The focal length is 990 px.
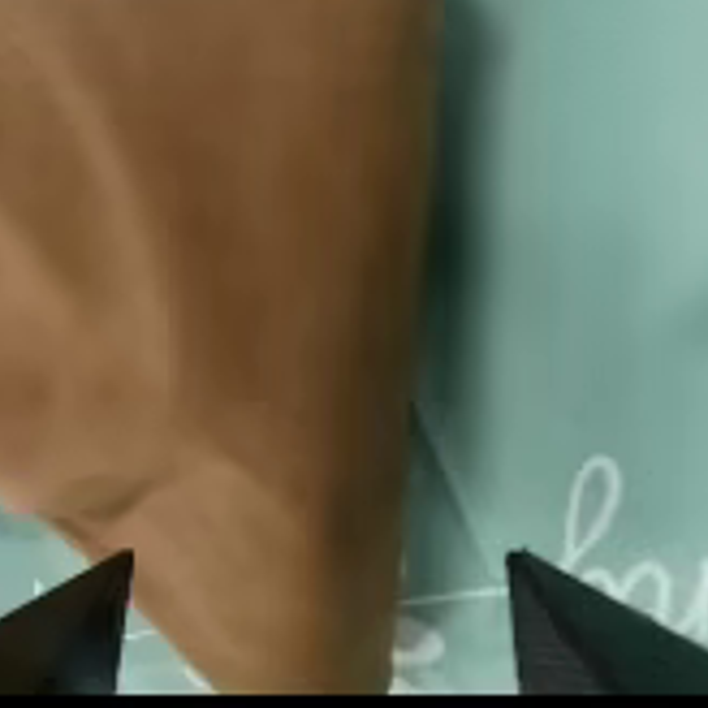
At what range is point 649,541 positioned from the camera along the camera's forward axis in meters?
0.188

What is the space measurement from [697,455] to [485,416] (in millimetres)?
44

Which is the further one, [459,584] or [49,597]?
[459,584]

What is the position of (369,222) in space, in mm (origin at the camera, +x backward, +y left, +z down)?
(-183, -3, -24)

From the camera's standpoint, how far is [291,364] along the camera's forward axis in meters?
0.200

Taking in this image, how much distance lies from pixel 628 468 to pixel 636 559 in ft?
0.064

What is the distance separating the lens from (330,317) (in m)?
0.194

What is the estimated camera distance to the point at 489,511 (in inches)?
8.33

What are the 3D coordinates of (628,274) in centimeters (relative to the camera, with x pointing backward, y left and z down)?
(-17.2, -4.7, -1.4)

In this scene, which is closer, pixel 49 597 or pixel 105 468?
pixel 49 597

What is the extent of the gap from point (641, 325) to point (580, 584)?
0.047 m

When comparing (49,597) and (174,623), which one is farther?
(174,623)

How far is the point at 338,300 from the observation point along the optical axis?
0.629ft

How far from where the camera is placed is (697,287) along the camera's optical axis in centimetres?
16.5

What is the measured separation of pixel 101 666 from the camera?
0.171 metres

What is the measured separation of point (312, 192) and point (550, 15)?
0.051 meters

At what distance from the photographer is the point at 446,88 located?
18.2cm

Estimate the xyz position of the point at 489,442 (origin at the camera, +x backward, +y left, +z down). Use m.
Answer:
(-0.205, -0.028, 0.018)

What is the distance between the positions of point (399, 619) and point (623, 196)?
0.413 feet

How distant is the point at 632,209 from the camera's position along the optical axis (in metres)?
0.168
